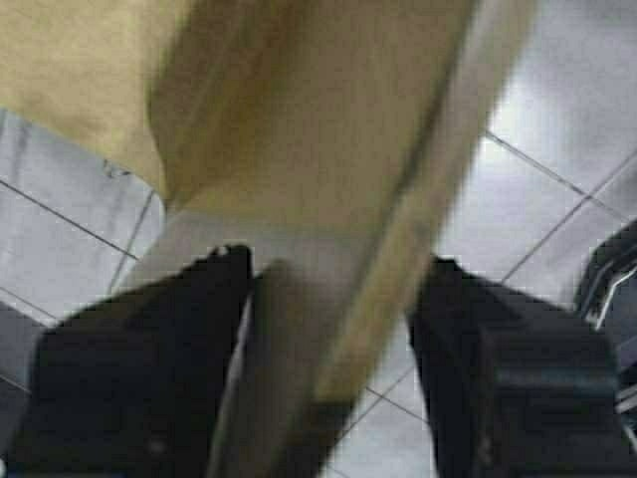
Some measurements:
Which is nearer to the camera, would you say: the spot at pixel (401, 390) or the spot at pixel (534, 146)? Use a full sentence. Out of the spot at pixel (401, 390) and the spot at pixel (534, 146), closest to the camera is the spot at pixel (534, 146).
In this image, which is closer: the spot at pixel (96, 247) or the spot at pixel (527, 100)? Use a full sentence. Looking at the spot at pixel (96, 247) and the spot at pixel (527, 100), the camera sits closer to the spot at pixel (527, 100).
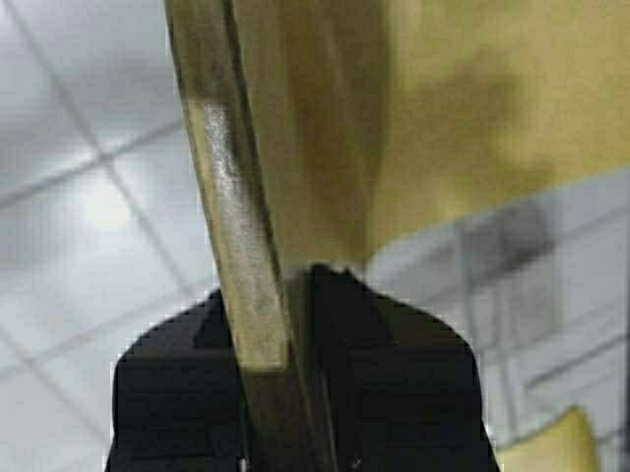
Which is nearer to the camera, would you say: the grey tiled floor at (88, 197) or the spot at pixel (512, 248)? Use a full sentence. Out of the grey tiled floor at (88, 197) and the spot at pixel (512, 248), closest to the camera is the grey tiled floor at (88, 197).
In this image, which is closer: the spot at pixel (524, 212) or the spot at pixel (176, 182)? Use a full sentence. Looking at the spot at pixel (524, 212) and the spot at pixel (176, 182), the camera sits closer to the spot at pixel (176, 182).
